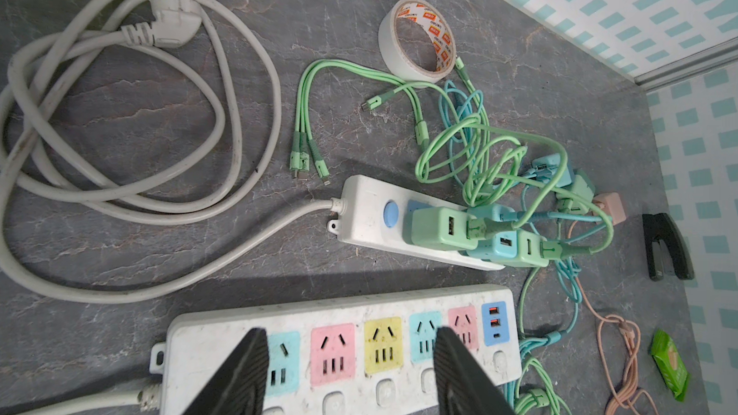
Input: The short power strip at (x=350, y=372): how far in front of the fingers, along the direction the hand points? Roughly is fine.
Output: 7 cm
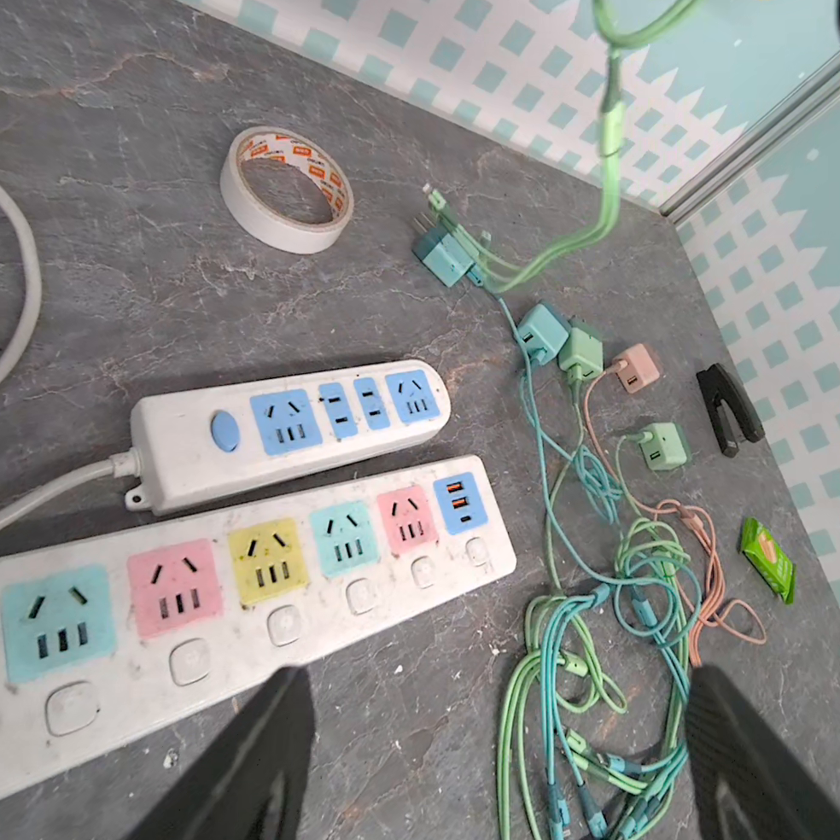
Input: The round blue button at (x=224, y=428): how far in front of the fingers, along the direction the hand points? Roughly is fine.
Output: 19 cm
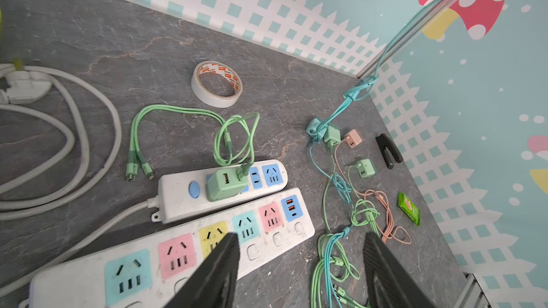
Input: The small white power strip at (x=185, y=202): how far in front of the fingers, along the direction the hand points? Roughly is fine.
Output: 13 cm
